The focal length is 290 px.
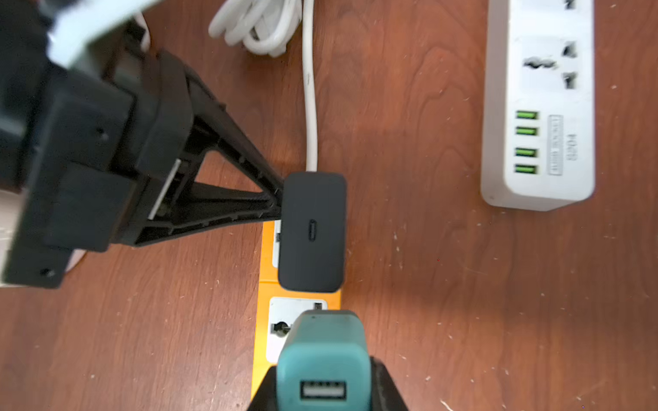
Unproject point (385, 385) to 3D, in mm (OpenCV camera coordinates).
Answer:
(16, 47, 79)

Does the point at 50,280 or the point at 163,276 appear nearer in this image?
the point at 50,280

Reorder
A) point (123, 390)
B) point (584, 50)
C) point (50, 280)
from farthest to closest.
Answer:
point (123, 390) > point (584, 50) > point (50, 280)

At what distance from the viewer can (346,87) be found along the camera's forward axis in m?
0.186

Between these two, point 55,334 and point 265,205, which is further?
point 55,334

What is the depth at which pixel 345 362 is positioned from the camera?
2.88 inches

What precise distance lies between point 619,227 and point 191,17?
28.9 centimetres

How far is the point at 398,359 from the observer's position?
0.166 m

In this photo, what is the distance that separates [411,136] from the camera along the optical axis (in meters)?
0.179

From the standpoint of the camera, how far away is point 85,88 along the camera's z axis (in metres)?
0.080

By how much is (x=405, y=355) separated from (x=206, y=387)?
0.400 feet

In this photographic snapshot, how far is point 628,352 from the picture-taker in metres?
0.154

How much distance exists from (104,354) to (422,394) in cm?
20.0

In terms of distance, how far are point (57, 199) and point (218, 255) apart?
0.357 feet

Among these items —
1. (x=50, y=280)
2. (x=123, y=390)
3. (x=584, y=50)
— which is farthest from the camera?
(x=123, y=390)

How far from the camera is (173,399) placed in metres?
0.174

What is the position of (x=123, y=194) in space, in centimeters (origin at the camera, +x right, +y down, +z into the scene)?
(-6.3, -0.3, 9.0)

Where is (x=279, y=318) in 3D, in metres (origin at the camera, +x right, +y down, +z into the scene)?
(-0.029, 0.060, 0.163)

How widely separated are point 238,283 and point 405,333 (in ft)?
0.345

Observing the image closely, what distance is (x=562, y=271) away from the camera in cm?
16.1

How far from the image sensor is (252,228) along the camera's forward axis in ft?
0.602

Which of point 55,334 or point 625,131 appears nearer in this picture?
point 625,131

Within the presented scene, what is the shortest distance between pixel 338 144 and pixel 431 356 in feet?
0.428
